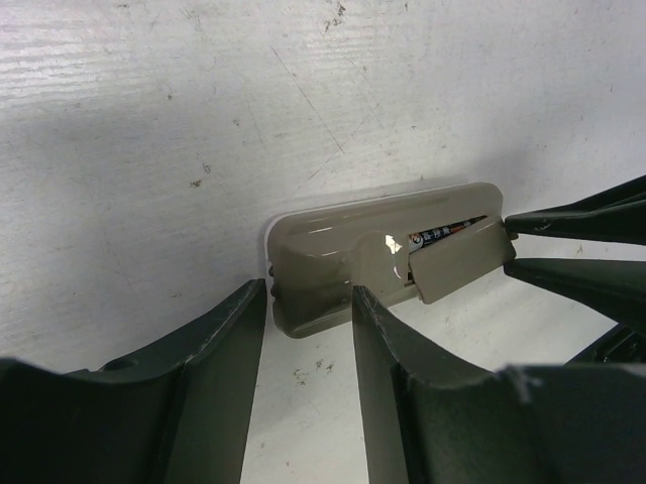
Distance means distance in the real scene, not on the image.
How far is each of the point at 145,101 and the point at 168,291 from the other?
0.063 m

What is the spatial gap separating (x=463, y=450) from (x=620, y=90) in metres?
0.331

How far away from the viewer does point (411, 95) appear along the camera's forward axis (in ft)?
0.579

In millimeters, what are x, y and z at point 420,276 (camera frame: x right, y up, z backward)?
(42, -13, -169)

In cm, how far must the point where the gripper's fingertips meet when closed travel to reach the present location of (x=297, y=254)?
1.6

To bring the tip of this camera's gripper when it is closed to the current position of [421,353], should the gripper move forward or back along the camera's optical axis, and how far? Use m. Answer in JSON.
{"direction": "back", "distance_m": 0.067}

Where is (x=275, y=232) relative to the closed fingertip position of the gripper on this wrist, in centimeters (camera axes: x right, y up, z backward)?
(-1.2, 2.2, 0.6)

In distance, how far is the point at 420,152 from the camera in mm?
188

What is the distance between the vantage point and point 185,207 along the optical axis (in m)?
0.136

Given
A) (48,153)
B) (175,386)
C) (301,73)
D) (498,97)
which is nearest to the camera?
(175,386)

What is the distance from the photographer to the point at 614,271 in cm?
15.5

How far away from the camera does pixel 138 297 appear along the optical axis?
135 mm

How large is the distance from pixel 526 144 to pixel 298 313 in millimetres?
175

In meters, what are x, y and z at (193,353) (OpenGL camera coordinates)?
(-0.026, -0.022, -0.082)

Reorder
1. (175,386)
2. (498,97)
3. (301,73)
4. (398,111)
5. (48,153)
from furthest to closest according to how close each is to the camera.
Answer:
(498,97)
(398,111)
(301,73)
(48,153)
(175,386)

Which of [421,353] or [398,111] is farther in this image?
[398,111]

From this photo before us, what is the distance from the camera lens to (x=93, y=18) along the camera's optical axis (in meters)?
0.109

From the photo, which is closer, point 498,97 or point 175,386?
point 175,386

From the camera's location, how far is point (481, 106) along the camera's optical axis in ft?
0.667

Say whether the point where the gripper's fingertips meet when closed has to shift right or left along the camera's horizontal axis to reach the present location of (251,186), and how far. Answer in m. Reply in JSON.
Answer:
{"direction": "left", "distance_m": 0.021}

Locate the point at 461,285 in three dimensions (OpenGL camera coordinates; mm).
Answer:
(64, -18, -181)

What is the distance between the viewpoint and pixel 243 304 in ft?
0.389

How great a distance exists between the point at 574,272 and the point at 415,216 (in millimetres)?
68

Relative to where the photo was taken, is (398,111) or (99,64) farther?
(398,111)

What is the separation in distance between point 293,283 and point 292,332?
0.021m

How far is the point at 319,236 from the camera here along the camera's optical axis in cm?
14.7

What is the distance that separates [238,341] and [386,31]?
13.5 cm
